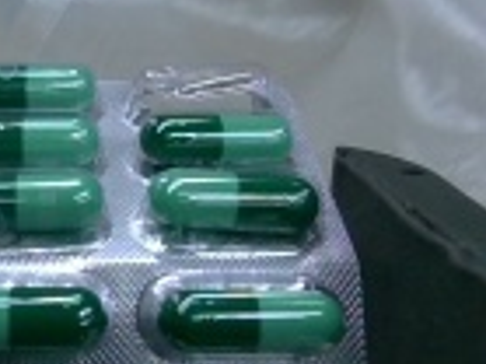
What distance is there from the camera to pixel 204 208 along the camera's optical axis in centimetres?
9.1

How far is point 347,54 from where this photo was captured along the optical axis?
0.157 meters

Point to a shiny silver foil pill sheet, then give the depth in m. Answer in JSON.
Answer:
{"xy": [127, 306], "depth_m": 0.085}

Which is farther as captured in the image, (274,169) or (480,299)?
(274,169)

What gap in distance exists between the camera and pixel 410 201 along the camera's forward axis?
0.093 m

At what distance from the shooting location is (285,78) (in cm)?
16.5

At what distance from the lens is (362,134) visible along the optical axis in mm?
159

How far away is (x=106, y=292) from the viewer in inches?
3.32

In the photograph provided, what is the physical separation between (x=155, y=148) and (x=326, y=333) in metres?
0.031

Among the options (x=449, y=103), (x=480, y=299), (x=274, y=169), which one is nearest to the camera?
(x=480, y=299)

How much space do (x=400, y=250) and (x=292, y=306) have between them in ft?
0.045

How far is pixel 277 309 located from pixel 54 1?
0.109m

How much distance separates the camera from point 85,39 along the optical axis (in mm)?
171

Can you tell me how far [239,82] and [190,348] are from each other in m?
0.050

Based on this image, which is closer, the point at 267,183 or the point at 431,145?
the point at 267,183

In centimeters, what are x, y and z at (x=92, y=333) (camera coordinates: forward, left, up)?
(8.1, 1.6, -1.6)

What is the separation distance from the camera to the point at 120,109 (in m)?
0.113

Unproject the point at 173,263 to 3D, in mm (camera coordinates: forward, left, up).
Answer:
(88, 8, -9)
